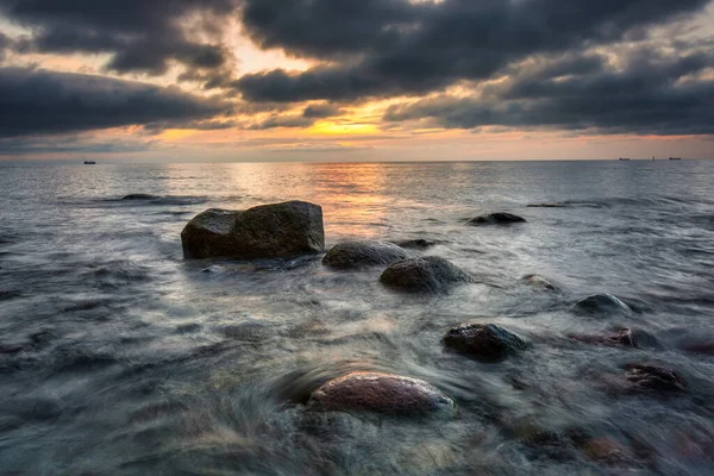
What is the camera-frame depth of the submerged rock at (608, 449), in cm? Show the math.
Opposite edges: (581, 445), (628, 456)
Physical size across the view ≈ 35.7 cm
Size in the image = sqrt((628 - 581)^2 + (456 - 445)^2) = 48 px
Focal length ≈ 460 px
Depth = focal length * physical size / size in the image = 460 * 35.7 / 48 = 342.1 cm
